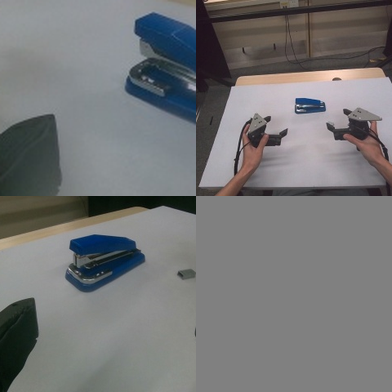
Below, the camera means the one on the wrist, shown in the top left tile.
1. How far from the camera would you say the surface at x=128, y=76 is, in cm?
28.4 cm
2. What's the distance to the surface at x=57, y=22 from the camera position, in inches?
17.1 in
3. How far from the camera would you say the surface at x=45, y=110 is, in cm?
28.1 cm
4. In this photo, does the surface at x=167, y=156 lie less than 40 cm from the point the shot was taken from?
Yes
